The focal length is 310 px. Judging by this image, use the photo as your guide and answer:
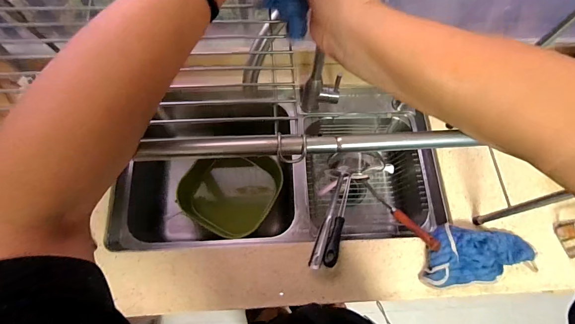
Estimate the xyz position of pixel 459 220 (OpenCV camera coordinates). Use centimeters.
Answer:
(39.9, 13.7, 71.4)

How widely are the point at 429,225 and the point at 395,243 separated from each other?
131mm

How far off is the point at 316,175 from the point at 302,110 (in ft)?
0.65

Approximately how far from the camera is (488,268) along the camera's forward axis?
65.0 centimetres

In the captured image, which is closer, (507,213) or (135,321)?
(507,213)

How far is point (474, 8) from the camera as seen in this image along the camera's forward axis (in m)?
0.97

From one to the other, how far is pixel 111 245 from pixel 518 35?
4.276 feet

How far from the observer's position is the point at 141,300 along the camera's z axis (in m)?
0.61

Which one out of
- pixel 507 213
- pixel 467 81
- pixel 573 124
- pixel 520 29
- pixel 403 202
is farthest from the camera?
pixel 520 29

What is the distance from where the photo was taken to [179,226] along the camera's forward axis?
2.954ft

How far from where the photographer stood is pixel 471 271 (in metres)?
0.64

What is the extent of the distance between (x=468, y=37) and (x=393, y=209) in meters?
0.62

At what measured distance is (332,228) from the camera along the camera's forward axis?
68.8 centimetres

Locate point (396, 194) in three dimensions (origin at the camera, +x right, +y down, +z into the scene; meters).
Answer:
(0.315, 0.093, 0.889)

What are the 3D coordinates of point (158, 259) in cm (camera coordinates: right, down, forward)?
(-26.8, 20.2, 63.8)

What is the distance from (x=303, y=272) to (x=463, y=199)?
16.50 inches

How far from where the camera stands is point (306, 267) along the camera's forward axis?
0.65 m

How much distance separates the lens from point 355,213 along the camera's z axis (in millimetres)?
981

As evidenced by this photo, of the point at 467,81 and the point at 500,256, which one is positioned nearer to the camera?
the point at 467,81

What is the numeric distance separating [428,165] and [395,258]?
26.8 cm

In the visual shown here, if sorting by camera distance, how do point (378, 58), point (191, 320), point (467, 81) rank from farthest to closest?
point (191, 320) > point (378, 58) > point (467, 81)

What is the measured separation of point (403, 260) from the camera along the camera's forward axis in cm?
67.2

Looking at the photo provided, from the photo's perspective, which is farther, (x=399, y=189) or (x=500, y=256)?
(x=399, y=189)
